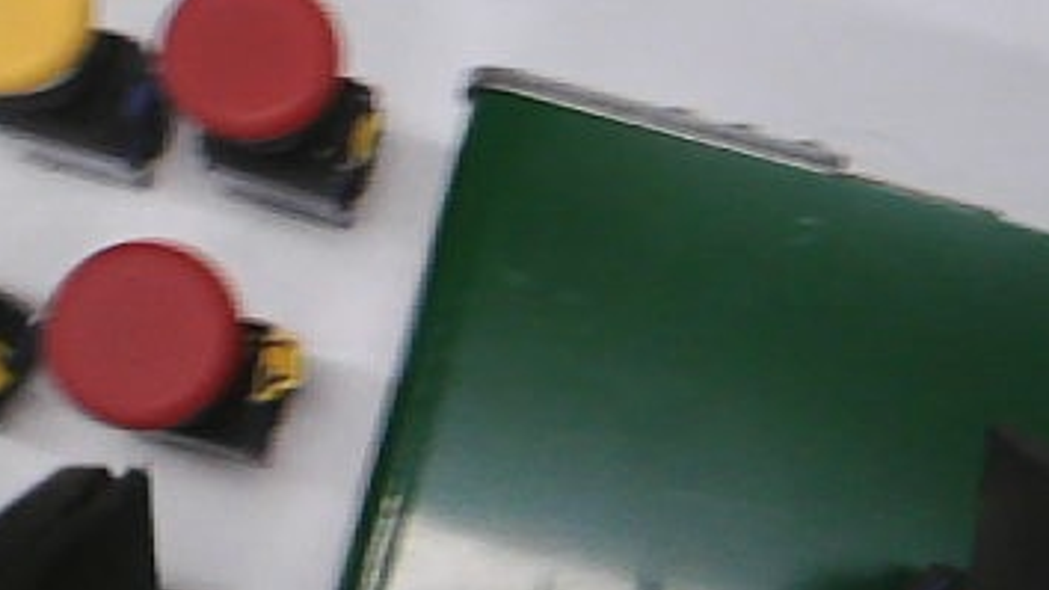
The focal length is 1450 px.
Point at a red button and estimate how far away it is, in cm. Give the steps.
Position in the image: (146, 318)
Edge pixels: (76, 267), (212, 403)
Size in the image = sqrt((212 - 76)**2 + (403 - 267)**2) = 192 px
Actual size ~ 3.8 cm
Distance from the camera = focal length * actual size / size in the image = 1450 * 3.8 / 192 = 28.7 cm
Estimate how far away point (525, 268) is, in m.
0.29
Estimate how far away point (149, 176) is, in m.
0.36
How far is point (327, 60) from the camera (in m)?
0.30
